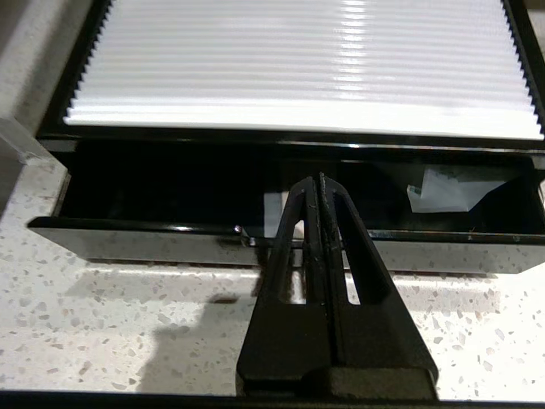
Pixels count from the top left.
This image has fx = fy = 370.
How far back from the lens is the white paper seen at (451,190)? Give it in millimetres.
157
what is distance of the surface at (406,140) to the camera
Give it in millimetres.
142
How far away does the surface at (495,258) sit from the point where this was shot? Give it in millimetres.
149
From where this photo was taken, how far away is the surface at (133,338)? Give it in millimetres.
178
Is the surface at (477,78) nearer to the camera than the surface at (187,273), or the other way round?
surface at (477,78)
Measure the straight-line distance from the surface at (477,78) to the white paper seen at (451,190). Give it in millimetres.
49
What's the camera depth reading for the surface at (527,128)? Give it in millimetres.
144
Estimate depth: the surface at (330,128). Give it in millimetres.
146
